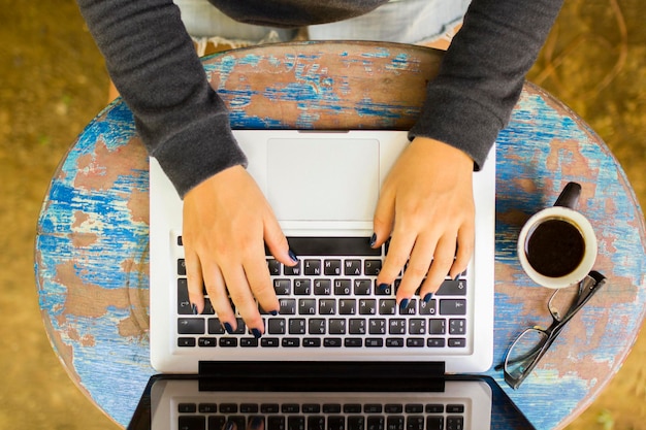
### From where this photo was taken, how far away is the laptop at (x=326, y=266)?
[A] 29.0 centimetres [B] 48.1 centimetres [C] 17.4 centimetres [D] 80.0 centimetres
D

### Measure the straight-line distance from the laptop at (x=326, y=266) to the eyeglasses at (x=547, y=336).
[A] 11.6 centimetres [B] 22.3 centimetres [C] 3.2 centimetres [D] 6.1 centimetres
B

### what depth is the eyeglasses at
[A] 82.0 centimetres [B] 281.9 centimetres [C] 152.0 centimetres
A

